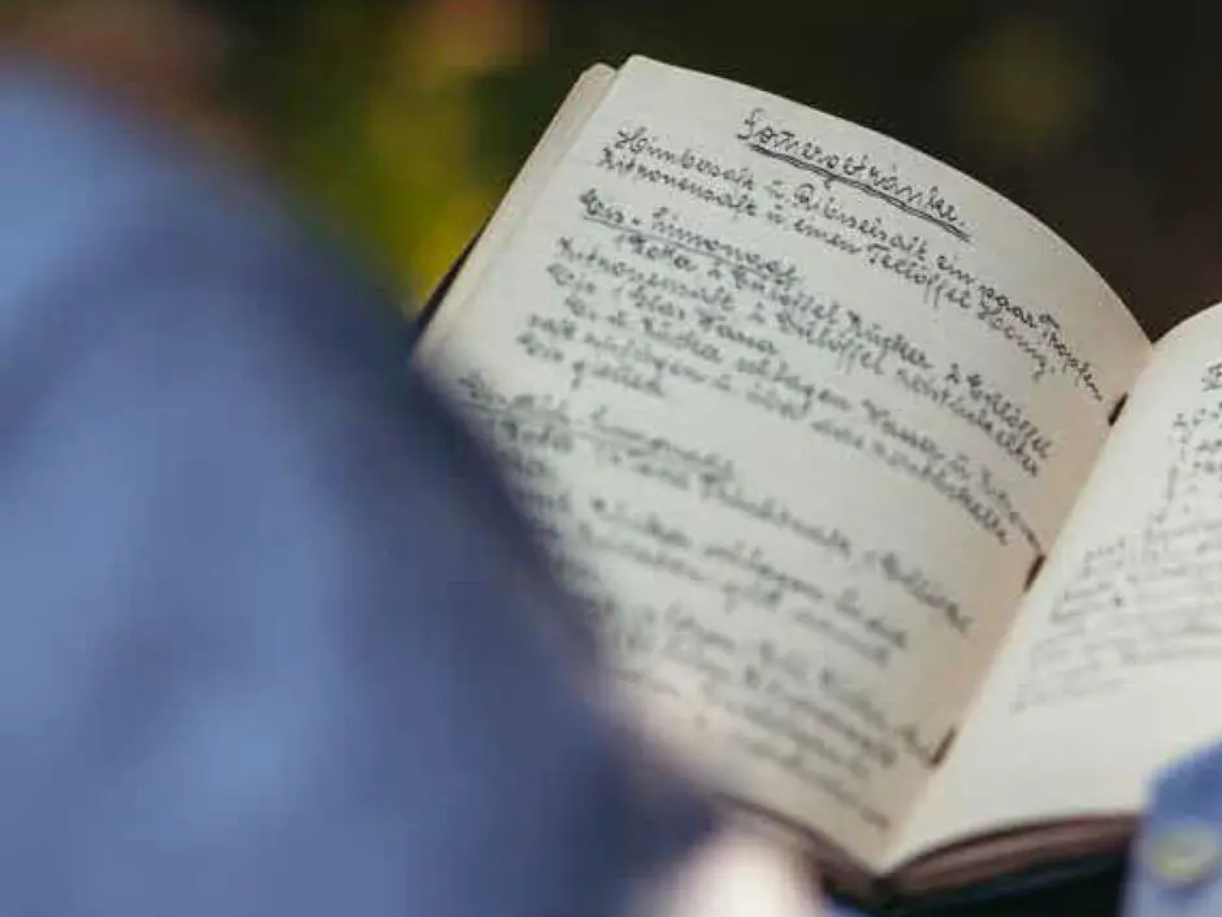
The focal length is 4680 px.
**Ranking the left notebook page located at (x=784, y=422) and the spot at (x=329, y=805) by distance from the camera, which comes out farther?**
The left notebook page located at (x=784, y=422), it's more distant.

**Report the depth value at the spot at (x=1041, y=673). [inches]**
About 51.7 inches.

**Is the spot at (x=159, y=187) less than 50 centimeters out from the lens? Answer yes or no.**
No

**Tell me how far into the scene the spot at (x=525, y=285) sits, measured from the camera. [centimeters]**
Maybe 137.8 centimeters.

